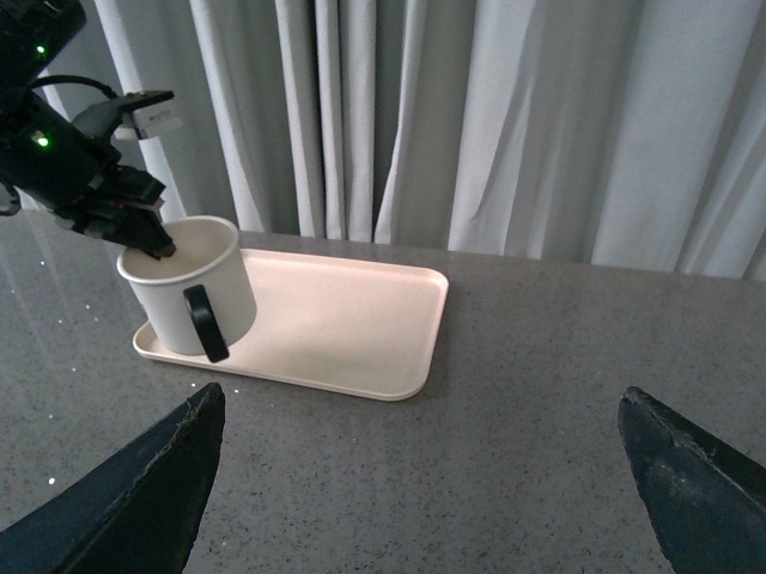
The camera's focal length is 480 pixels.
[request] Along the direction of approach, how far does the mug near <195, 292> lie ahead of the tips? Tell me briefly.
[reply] The axial distance from the jaws to the mug near <195, 292> is 23 cm.
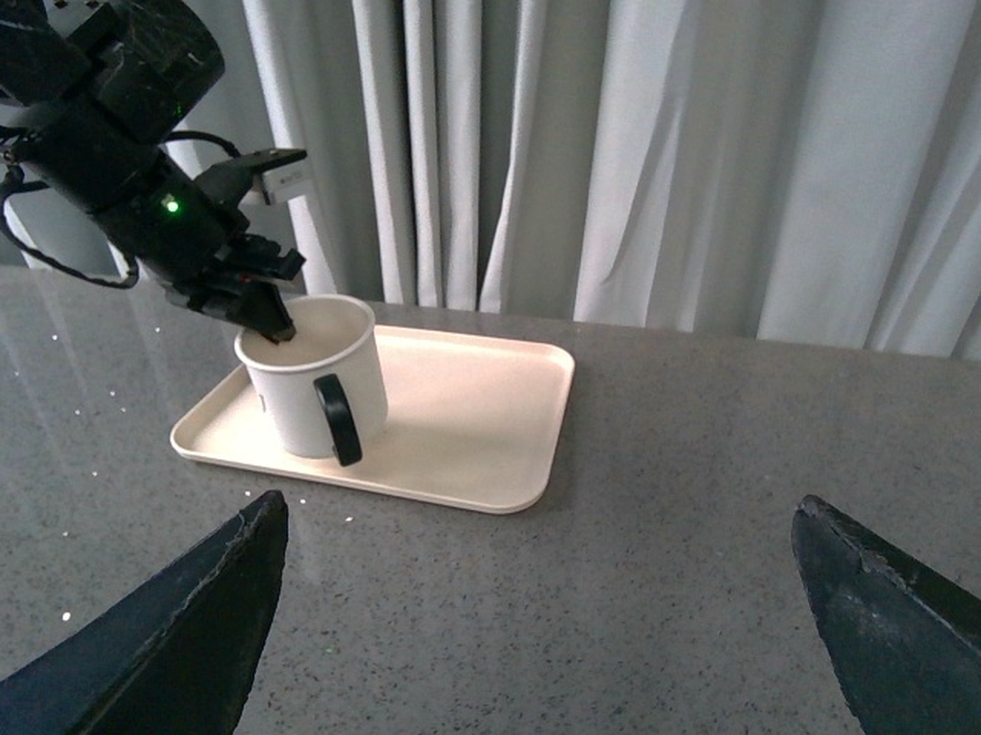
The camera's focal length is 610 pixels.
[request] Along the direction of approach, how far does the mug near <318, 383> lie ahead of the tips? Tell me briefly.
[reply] The axial distance from the jaws to the mug near <318, 383> is 27 cm.
